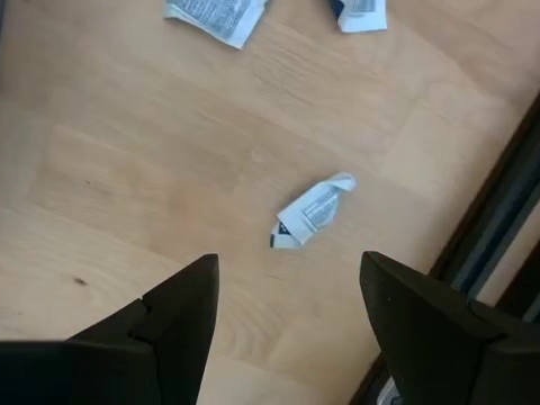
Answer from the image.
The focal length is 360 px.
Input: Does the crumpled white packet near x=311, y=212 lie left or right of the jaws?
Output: right
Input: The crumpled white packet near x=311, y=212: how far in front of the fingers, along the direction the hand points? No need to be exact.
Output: ~10 cm
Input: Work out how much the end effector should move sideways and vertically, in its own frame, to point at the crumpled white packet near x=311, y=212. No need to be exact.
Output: 2 cm to the right, 2 cm down
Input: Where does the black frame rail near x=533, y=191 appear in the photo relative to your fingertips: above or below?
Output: above
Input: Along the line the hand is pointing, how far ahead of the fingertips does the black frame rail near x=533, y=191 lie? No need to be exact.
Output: ~9 cm
